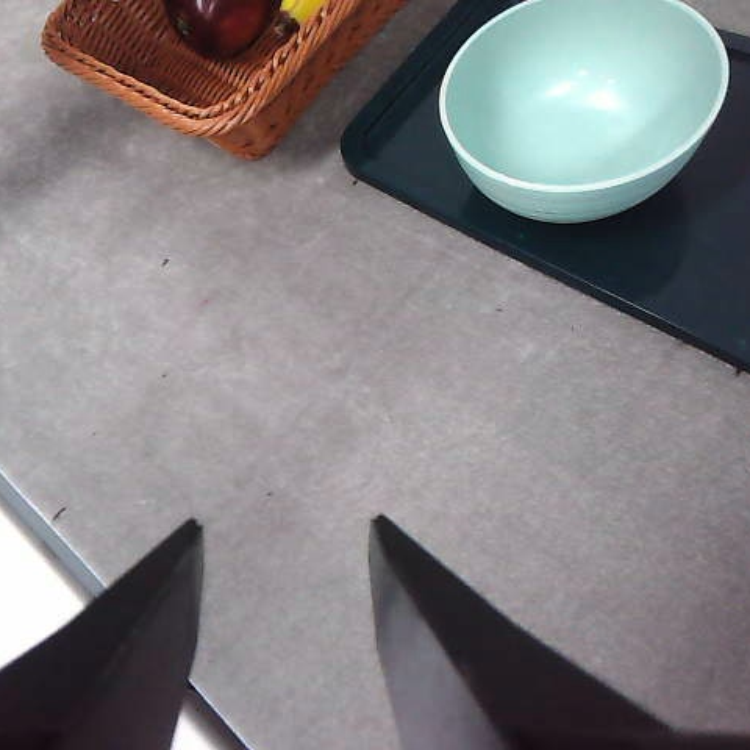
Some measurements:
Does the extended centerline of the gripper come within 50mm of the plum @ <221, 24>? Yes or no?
No.
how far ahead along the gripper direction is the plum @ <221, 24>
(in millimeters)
385mm.
